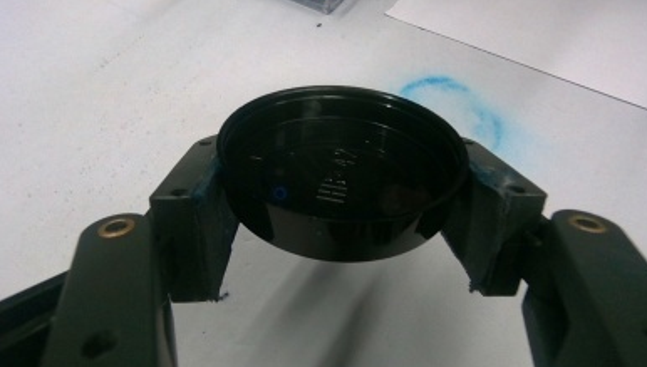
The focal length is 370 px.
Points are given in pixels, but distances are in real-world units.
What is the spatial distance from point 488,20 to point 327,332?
0.17 metres

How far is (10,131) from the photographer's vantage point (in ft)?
0.53

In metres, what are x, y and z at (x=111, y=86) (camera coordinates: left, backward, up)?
(0.103, -0.174, 0.047)

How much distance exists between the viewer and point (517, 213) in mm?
75

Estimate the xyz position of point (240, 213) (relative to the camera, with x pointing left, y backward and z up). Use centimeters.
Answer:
(1.9, -8.3, -0.7)

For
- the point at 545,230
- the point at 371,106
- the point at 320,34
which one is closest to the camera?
the point at 545,230

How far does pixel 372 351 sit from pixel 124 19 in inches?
8.20

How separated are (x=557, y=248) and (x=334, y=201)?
5.1 cm

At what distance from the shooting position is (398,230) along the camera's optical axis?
74 mm

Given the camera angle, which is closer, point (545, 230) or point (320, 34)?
point (545, 230)

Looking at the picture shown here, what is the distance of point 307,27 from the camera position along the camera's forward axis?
19.0 cm

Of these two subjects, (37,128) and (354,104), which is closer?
(354,104)

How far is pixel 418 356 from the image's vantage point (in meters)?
0.12

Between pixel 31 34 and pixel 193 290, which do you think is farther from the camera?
pixel 31 34

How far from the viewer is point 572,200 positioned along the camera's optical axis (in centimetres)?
14.1

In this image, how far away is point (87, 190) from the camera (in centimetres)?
14.7

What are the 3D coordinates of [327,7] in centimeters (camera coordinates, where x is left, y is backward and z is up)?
(-0.2, -19.2, 9.3)

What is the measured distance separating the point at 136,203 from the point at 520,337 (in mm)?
147

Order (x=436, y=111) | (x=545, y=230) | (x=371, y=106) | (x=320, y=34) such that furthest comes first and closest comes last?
(x=320, y=34) → (x=436, y=111) → (x=371, y=106) → (x=545, y=230)

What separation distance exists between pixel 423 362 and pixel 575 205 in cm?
8.5

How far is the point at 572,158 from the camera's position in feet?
0.49

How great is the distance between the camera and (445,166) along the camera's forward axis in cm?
9.7

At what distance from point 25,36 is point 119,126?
0.09 m
